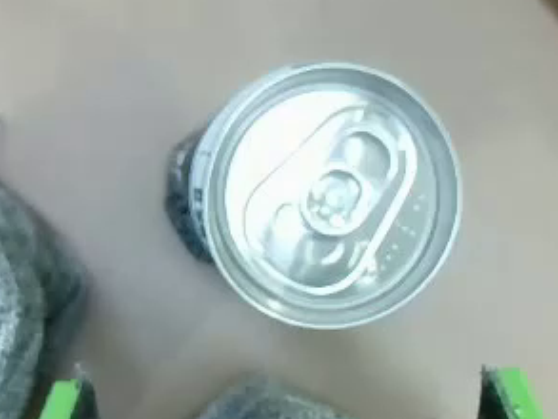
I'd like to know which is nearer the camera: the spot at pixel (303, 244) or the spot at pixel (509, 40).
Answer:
the spot at pixel (303, 244)
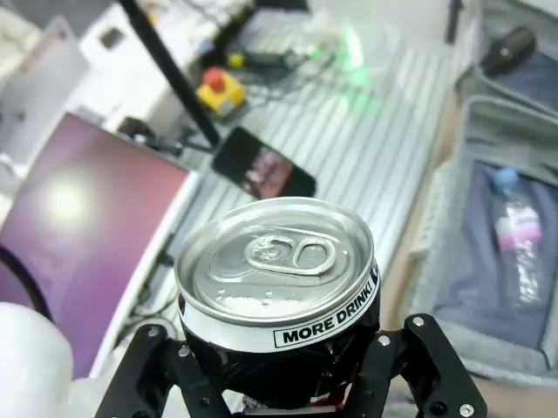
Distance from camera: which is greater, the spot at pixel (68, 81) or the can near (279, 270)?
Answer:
the spot at pixel (68, 81)
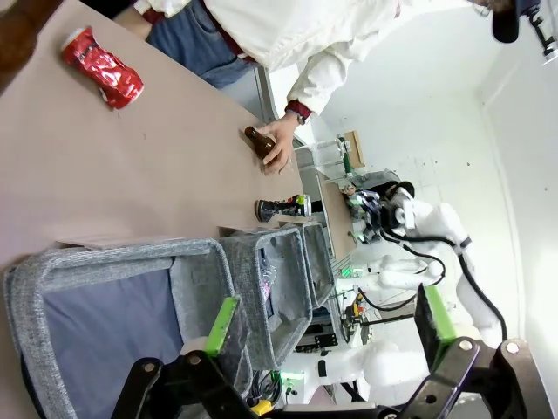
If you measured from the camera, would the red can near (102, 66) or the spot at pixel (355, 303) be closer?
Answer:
the red can near (102, 66)
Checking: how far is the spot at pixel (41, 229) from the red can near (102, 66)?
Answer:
about 0.210 metres
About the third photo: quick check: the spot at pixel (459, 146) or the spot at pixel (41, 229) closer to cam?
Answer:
the spot at pixel (41, 229)
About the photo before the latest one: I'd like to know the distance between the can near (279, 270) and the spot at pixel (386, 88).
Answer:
about 0.623 metres
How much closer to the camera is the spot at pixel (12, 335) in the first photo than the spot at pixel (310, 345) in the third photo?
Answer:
1.892 metres
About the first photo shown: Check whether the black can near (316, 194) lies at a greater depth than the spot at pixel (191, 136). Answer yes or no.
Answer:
no
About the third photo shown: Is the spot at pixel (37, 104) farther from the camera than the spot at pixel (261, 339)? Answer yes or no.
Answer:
no
